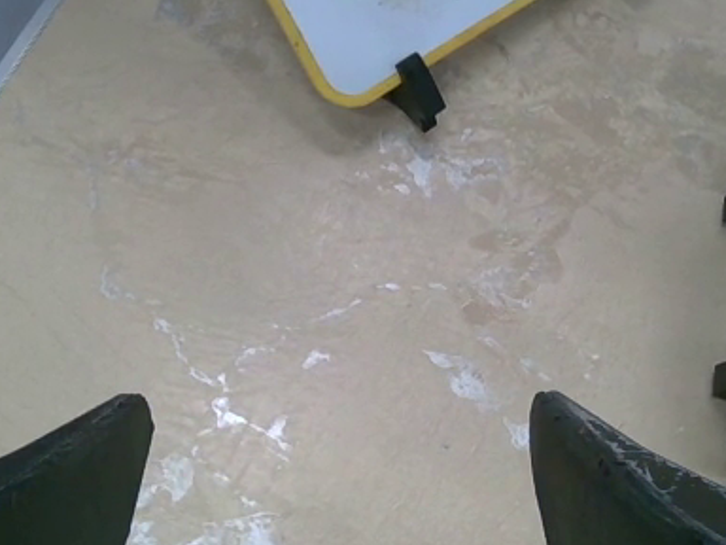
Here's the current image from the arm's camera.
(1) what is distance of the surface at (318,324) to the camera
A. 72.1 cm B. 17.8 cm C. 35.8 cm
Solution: C.
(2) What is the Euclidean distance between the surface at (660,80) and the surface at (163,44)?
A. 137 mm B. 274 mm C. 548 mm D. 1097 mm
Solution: B.
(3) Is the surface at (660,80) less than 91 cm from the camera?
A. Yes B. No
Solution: A.
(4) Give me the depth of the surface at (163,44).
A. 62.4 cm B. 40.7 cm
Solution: B.
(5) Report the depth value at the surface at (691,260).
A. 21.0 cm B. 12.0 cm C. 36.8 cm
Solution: C.
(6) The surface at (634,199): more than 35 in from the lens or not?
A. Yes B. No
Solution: B.
